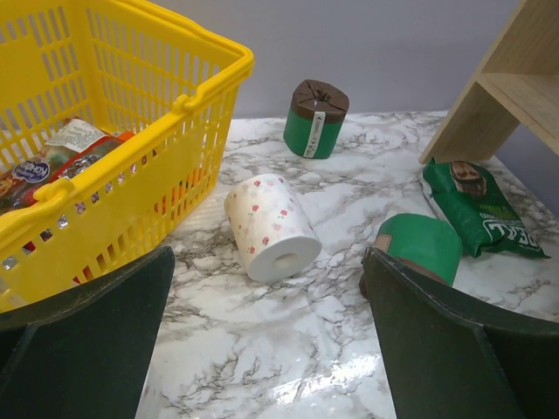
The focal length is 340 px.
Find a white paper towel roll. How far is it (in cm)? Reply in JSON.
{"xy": [278, 243], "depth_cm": 42.4}
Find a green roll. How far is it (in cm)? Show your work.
Position in the image: (319, 108)
Edges: (302, 156), (326, 83)
Apparent span = sqrt((326 - 302)^2 + (156 - 83)^2) = 77 px
Real span: about 15.0 cm
Depth = focal length * real span / apparent span = 340 * 15.0 / 77 = 66.2 cm
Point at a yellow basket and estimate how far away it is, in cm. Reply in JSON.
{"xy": [119, 65], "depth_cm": 53.0}
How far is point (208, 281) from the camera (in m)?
0.48
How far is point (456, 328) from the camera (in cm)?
7.3
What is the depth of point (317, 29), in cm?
64.7
